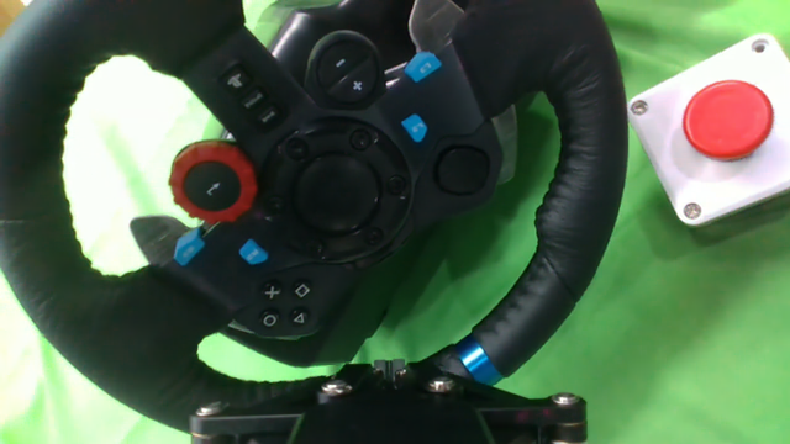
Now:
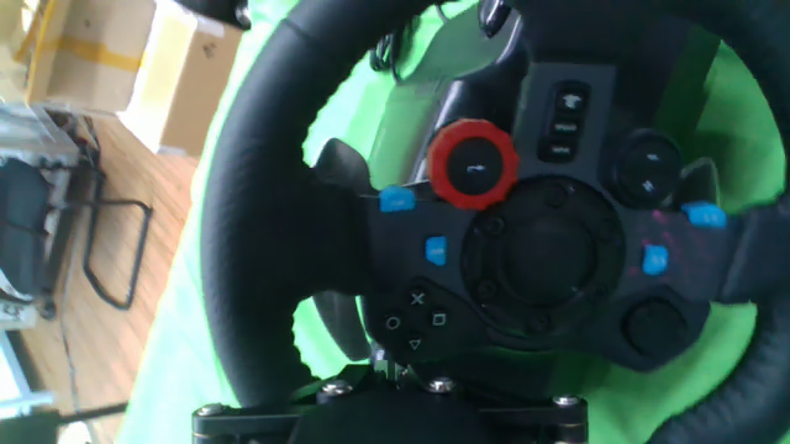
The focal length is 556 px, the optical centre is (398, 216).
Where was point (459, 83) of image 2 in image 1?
[302, 13]
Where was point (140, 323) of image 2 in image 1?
hidden
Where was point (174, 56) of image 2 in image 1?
out of view
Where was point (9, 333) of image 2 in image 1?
out of view
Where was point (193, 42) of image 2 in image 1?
out of view
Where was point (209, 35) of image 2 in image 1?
out of view
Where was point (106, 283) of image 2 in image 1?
out of view
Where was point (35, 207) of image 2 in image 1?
out of view
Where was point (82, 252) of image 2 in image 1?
out of view
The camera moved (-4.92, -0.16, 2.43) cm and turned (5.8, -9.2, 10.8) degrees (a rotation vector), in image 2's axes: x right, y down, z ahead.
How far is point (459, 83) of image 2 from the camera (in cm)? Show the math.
Same point in image 1: (302, 13)
Lens distortion: small
With the camera's turn undone = (302, 13) rotated by (-5.8, 9.2, -10.8) degrees = (364, 90)
Parallax in x = 364 - 459 = -95 px
Pixels from centre = 364 - 398 = -34 px
Depth = (focal length * move right - pixels from centre * move ahead) / parallax = (556 * (-4.92) - (-34) * 2.43) / (-95) = (-2735.52 - (-82.62)) / (-95) = -2652.9 / (-95) = 27.9 cm
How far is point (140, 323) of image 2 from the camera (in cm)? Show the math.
Same point in image 1: hidden, so can't triangulate
Estimated depth: about 267.5 cm
